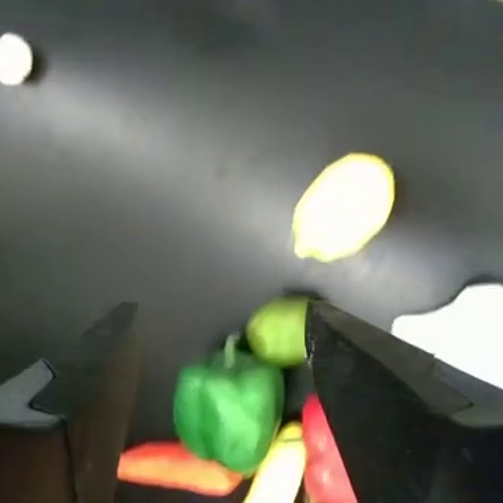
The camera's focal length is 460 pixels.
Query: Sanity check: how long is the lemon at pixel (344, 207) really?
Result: Maybe 7.6 cm.
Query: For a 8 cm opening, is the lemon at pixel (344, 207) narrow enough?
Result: yes
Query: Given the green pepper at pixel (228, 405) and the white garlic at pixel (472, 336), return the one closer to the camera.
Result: The white garlic, I think.
